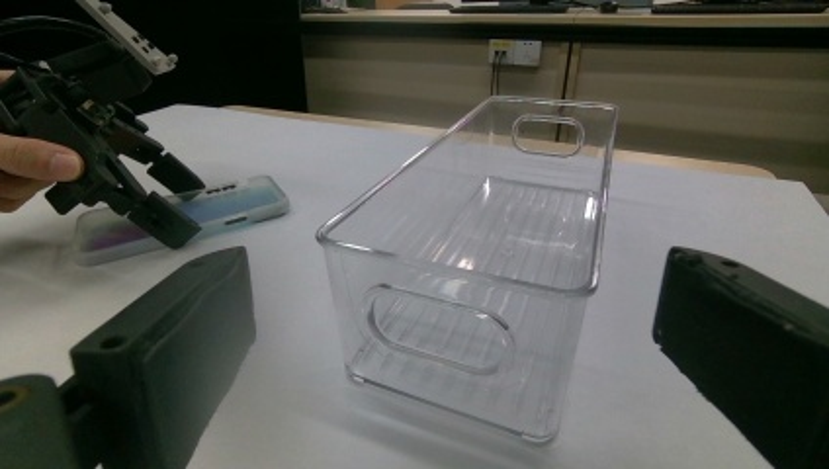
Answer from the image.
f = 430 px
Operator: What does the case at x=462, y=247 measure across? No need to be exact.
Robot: 0.09 meters
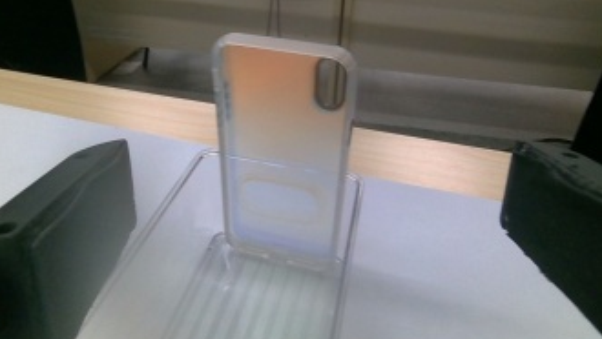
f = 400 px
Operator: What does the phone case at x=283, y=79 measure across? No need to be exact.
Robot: 0.07 meters
